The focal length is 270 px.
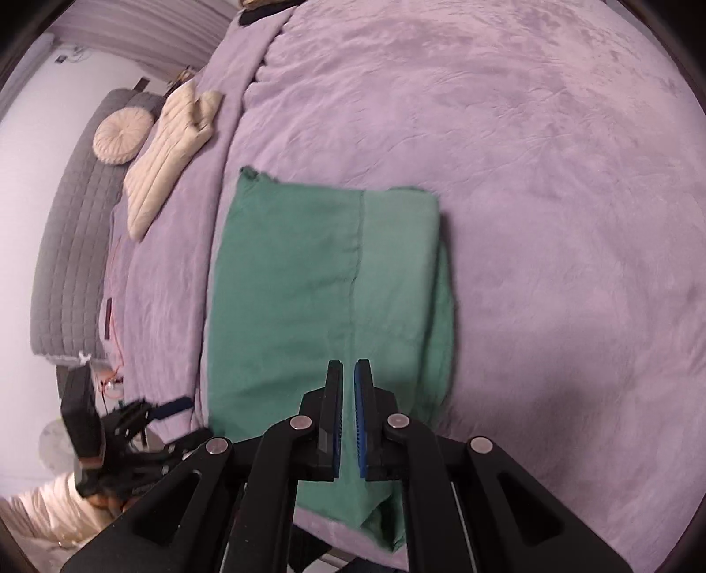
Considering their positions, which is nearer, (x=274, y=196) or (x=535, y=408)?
(x=535, y=408)

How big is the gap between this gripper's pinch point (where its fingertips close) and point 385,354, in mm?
61

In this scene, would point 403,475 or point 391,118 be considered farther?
point 391,118

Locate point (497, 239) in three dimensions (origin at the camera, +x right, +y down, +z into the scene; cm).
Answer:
(12.1, -4.7, 18.8)

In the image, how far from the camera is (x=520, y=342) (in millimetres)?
166

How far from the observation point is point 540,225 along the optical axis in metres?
0.167

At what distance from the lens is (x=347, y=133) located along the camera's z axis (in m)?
0.287

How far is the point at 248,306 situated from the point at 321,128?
0.250 meters

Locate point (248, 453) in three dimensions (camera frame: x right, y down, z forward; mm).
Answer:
(-29, 46, 68)

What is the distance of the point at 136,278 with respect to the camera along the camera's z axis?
622 mm

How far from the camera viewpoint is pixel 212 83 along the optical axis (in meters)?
0.547

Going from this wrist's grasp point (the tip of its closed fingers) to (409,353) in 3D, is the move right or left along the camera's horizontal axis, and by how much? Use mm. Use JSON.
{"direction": "right", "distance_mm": 42}

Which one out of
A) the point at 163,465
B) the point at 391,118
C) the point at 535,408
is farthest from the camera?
the point at 391,118

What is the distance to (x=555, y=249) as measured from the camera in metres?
0.158

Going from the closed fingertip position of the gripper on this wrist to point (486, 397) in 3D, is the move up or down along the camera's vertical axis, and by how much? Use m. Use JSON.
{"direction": "down", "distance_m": 0.035}

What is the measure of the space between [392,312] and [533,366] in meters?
0.113

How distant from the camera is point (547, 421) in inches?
5.43

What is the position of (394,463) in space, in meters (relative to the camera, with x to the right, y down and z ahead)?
(0.013, 0.045, 0.063)

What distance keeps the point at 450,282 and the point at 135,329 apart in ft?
2.521

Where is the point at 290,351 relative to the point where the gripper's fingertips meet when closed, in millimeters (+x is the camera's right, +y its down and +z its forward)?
(-46, 7, 89)

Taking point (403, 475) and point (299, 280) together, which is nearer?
point (403, 475)

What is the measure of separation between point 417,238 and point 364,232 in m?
0.044

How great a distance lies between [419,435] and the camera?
69mm

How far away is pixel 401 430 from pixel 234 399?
222mm

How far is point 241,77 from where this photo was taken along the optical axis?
465mm

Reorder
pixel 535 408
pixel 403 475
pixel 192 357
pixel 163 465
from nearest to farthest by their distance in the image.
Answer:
pixel 403 475 < pixel 535 408 < pixel 163 465 < pixel 192 357

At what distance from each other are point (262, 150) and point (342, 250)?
29.5 cm
